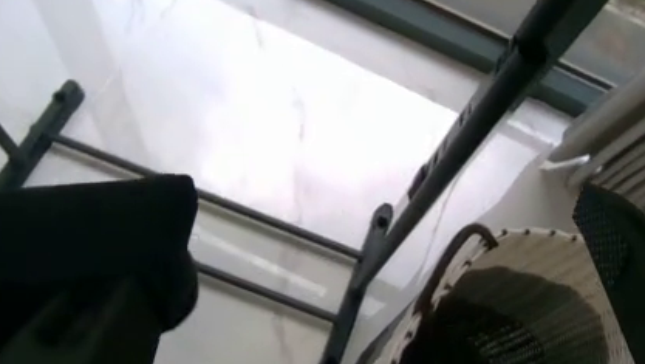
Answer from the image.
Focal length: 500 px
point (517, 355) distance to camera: 0.906 m
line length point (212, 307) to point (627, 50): 1.135 m
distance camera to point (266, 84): 1.192 m
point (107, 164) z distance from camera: 1.061 m
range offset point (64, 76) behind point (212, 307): 0.154 m
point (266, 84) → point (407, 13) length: 0.407 m
